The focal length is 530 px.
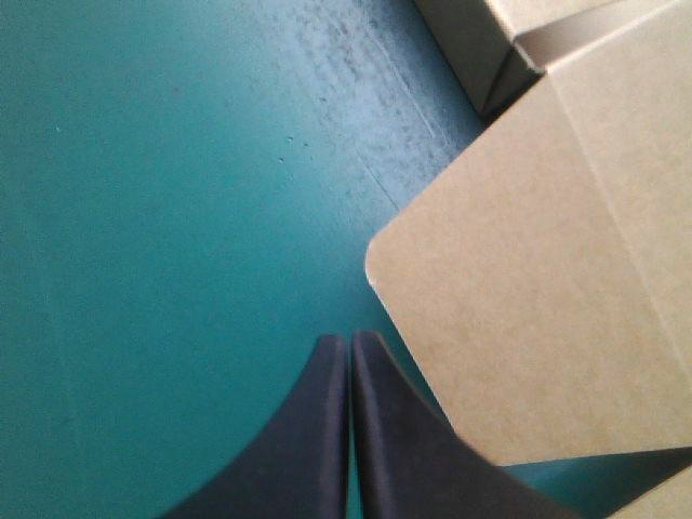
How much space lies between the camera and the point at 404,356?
0.291m

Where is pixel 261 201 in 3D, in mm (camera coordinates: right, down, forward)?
(-47, -18, 312)

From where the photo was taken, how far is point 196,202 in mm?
319

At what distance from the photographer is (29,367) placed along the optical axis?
0.323m

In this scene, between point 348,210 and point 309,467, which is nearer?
point 309,467

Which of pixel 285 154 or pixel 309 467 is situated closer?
pixel 309 467

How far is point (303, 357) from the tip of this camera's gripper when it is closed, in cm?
18.5

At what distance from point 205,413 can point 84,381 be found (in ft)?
0.252

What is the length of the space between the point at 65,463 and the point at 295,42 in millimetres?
280

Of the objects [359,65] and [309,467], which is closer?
[309,467]

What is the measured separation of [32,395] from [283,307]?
0.526 feet

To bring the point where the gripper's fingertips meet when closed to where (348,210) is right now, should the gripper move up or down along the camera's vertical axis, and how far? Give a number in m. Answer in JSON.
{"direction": "up", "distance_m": 0.044}

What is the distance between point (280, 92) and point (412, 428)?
265 millimetres

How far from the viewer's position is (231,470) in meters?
0.070

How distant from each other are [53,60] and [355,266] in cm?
23.4

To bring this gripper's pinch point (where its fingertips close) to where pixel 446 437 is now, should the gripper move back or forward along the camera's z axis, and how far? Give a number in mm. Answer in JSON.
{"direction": "back", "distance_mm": 43}

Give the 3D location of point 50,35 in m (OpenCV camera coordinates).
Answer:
(-0.186, -0.127, 0.345)

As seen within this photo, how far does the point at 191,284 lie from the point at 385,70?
0.167m

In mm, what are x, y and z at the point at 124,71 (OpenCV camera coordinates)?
(-135, -100, 335)

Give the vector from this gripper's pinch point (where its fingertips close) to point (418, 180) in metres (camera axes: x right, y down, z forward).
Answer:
(0.041, -0.061, 0.177)

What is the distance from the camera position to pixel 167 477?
304 millimetres

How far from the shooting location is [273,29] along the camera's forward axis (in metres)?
0.319

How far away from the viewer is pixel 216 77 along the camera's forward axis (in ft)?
1.059

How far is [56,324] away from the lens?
1.063 ft

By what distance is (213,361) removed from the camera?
1.007 ft
